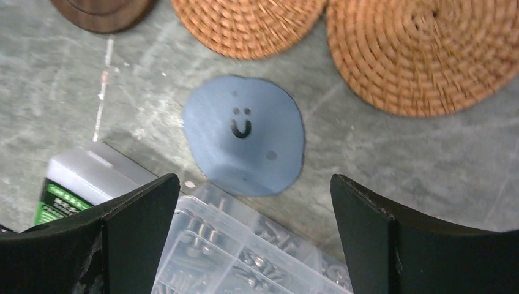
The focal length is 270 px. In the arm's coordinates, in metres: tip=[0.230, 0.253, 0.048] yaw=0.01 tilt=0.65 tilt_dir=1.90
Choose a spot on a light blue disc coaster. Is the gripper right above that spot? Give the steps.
Light blue disc coaster: pixel (243, 131)
Where the gripper would land: (268, 159)
Offset right in the image: about -0.017 m
Offset up in the image: about 0.019 m
Image right, in the arm's axes = (cos(yaw), sin(yaw)) = (cos(0.01), sin(0.01)) = (1.000, 0.010)
Image up, in the arm's axes = (-sin(yaw), cos(yaw)) = (-0.010, 1.000)
Move = offset right * image right + offset up * image up = -0.017 * (1.000, 0.010) + 0.019 * (-0.010, 1.000) = (-0.017, 0.019) m
Goal = tip + move = (0.230, 0.253) + (-0.017, 0.019) = (0.213, 0.272) m
Length of the move = sqrt((-0.017)^2 + 0.019^2) = 0.025 m
Lined up (within 0.02 m)? 0.025 >= 0.02, so no
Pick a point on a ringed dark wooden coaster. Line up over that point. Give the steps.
Ringed dark wooden coaster: pixel (103, 16)
Where the gripper would land: (268, 159)
Offset right in the image: about -0.107 m
Offset up in the image: about 0.093 m
Image right, in the arm's axes = (cos(yaw), sin(yaw)) = (cos(0.01), sin(0.01)) = (1.000, 0.010)
Image up, in the arm's axes = (-sin(yaw), cos(yaw)) = (-0.010, 1.000)
Move = offset right * image right + offset up * image up = -0.107 * (1.000, 0.010) + 0.093 * (-0.010, 1.000) = (-0.108, 0.092) m
Goal = tip + move = (0.230, 0.253) + (-0.108, 0.092) = (0.122, 0.345) m
Length of the move = sqrt((-0.108)^2 + 0.092^2) = 0.142 m
Lined up to begin with (within 0.02 m)? 0.142 >= 0.02, so no
